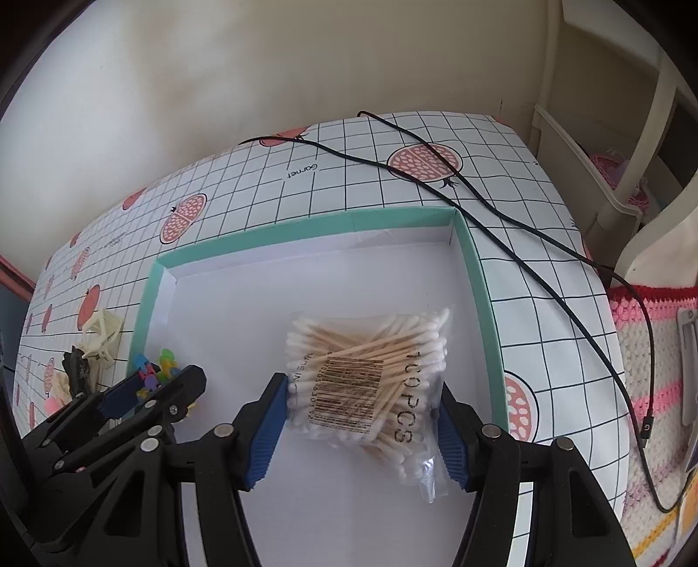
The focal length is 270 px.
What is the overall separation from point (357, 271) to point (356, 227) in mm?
31

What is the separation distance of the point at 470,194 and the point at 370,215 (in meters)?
0.10

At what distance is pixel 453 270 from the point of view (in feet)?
0.54

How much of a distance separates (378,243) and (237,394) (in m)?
0.14

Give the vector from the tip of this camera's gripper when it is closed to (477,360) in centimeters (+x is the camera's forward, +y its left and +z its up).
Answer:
(0.5, -7.0, 0.3)

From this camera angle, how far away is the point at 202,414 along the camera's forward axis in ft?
0.50

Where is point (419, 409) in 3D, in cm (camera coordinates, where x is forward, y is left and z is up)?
(9.4, -2.7, -4.2)

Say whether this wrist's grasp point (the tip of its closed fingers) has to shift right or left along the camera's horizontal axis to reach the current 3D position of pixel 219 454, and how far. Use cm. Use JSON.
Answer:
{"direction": "left", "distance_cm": 3.8}

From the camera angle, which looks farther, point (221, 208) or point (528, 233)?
point (221, 208)

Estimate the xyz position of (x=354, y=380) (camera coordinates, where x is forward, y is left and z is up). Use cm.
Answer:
(10.2, -0.2, -3.2)

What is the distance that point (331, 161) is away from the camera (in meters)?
0.25

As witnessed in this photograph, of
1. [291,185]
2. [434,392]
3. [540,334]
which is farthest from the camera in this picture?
[291,185]

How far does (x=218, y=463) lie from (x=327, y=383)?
5.6cm

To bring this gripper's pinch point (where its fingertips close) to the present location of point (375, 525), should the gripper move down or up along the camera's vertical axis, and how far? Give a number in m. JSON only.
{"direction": "down", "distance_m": 0.087}

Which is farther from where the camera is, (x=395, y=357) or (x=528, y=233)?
(x=528, y=233)

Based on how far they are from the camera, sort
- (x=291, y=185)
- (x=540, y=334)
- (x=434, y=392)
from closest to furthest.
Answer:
(x=434, y=392) → (x=540, y=334) → (x=291, y=185)

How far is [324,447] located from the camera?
0.433 ft

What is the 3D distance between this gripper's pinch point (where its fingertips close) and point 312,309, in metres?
0.06

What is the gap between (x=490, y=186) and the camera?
198 millimetres

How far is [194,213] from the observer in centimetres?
26.4

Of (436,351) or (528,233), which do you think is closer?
(436,351)

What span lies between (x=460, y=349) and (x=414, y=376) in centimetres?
5.9

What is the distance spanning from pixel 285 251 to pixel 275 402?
4.93 inches

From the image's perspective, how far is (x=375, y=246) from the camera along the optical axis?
0.18 meters

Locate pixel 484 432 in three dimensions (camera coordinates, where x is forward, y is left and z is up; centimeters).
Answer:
(7.0, -4.4, -4.3)

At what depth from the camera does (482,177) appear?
0.20 meters

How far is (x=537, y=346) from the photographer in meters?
0.13
